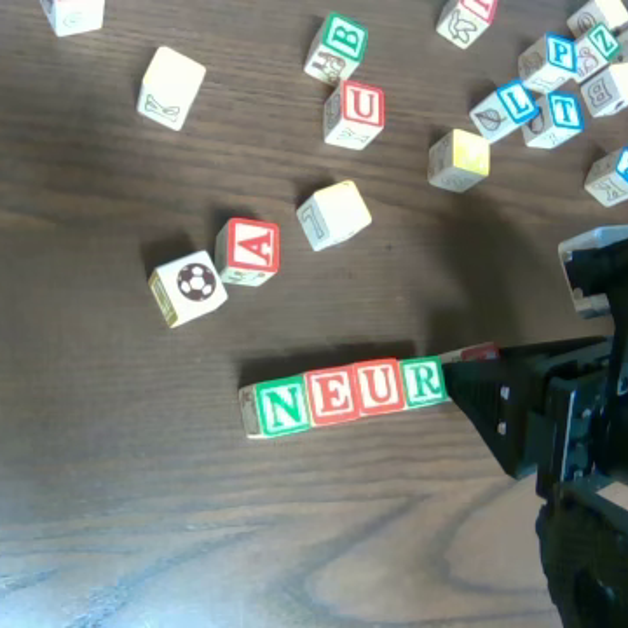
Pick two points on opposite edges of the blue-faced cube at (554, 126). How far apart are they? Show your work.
Real size ≈ 3.8 cm
Edge pixels: (541, 99), (562, 142)
Apparent size = sqrt((562 - 541)^2 + (142 - 99)^2) = 48 px
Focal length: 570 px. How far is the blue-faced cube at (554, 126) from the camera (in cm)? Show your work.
Depth = focal length * real size / apparent size = 570 * 3.8 / 48 = 45.1 cm
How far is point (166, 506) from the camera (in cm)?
30.3
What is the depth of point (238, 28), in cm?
38.4
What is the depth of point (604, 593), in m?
0.076
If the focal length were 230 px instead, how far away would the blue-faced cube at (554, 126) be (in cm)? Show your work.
Depth = focal length * real size / apparent size = 230 * 3.8 / 48 = 18.2 cm
